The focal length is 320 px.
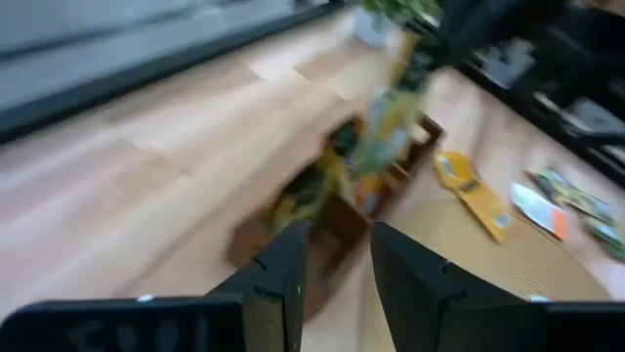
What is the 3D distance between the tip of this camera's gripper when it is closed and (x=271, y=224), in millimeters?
93

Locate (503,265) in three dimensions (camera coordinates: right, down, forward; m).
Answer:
(0.207, 0.095, 0.346)

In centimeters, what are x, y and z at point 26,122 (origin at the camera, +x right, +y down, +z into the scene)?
(-21.0, -4.1, 22.7)

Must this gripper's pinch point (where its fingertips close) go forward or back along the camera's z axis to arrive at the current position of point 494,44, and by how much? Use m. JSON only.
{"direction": "forward", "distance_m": 0.069}

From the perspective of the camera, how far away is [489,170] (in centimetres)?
45.1

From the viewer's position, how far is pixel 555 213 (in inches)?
17.40

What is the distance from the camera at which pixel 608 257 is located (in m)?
0.434

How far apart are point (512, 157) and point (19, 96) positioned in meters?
0.596

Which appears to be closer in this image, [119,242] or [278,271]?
[278,271]

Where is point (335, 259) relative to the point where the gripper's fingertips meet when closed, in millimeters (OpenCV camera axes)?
(7, 50, 161)

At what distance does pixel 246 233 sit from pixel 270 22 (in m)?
0.335

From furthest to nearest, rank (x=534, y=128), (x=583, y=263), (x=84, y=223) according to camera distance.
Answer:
(x=534, y=128) > (x=583, y=263) > (x=84, y=223)

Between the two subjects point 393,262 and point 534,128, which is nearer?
point 393,262

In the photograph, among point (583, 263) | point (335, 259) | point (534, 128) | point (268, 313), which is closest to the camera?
point (268, 313)

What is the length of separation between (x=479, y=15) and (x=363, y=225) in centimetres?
15.9

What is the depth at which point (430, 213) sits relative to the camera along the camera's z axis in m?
0.351

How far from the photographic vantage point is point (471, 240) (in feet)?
1.147

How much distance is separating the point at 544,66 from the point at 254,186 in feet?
1.896

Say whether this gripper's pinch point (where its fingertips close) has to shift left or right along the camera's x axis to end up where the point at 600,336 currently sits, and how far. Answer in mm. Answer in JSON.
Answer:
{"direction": "right", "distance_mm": 24}

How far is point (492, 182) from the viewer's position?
0.436m

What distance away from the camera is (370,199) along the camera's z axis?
0.955 feet

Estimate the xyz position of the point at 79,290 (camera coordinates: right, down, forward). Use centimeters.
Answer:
(-14.6, 6.9, 19.3)

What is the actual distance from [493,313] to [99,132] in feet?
0.989

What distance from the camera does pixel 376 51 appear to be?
53.6cm

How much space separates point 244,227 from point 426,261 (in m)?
0.140

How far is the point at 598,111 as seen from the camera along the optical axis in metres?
0.827

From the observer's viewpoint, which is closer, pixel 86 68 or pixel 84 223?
pixel 84 223
